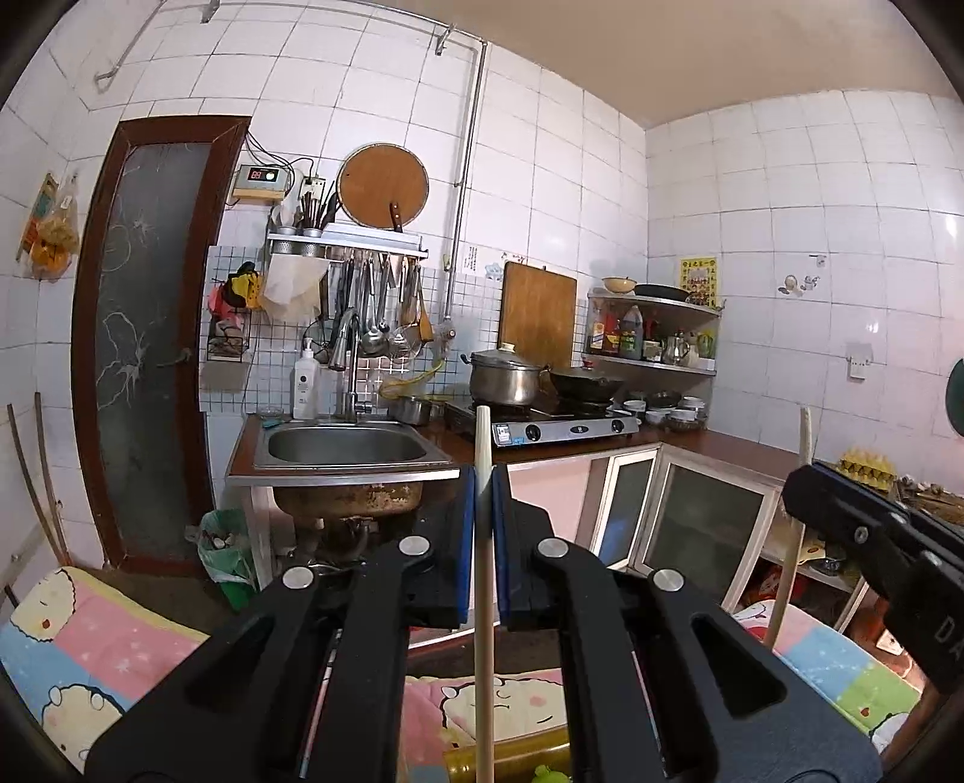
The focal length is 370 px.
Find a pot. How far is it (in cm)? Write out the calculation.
Location: (503, 377)
Edge pixels: (470, 376), (538, 379)
Span in the image = √((538 − 470)² + (379 − 376)²) = 68 px
Real span ≈ 23.2 cm
Depth = focal length × real span / span in the image = 370 × 23.2 / 68 = 126.2 cm
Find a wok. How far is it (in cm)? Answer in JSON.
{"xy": [585, 386], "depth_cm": 139.5}
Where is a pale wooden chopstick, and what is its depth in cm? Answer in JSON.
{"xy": [482, 434], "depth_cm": 13.1}
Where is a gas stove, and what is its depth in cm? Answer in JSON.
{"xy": [567, 425], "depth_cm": 123.3}
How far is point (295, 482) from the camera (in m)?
0.73
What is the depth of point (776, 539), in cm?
96.2
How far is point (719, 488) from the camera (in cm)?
117.7
